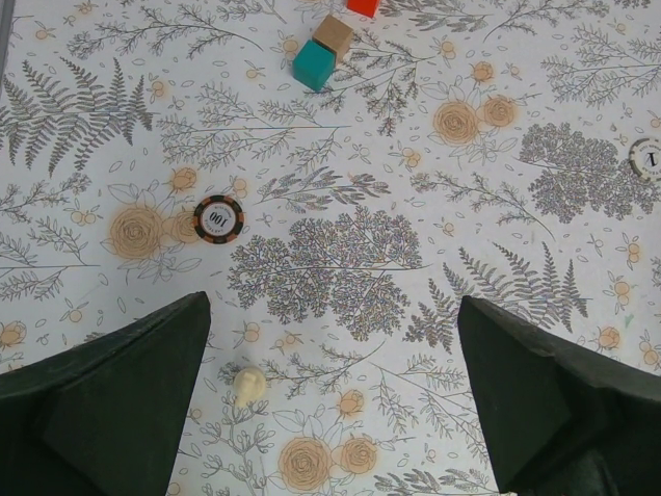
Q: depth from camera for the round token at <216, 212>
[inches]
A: About 14 inches from the camera.
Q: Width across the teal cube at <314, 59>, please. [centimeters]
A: About 3 centimeters across.
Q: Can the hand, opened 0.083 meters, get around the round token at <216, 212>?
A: yes
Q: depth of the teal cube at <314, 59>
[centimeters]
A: It's roughly 36 centimeters from the lens.
